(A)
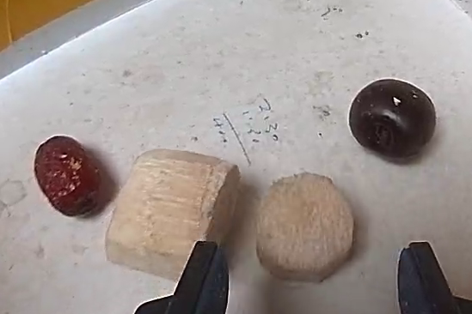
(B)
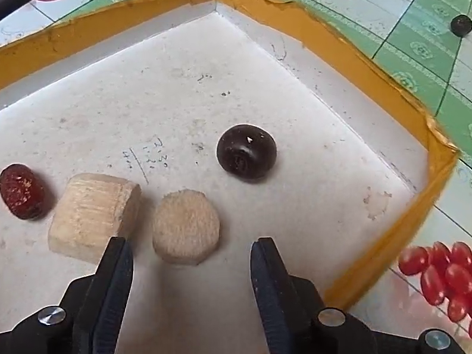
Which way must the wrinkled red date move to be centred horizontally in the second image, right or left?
right
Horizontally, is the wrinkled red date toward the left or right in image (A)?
left
